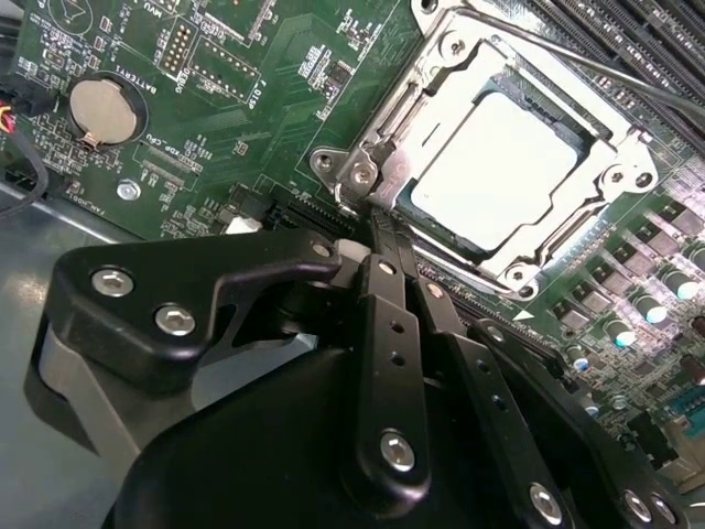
In camera coordinates, the round coin battery located at column 100, row 112 has a depth of 5.2 in.
The cpu cover located at column 616, row 175 lies at roughly 5.6 in from the camera.
The camera's distance to the thin locking lever located at column 572, row 54 comes out to 5.0 in.
The photo places the green motherboard located at column 275, row 66 at a depth of 5.2 in.
The camera sees the point at column 343, row 79 at a depth of 5.3 in.
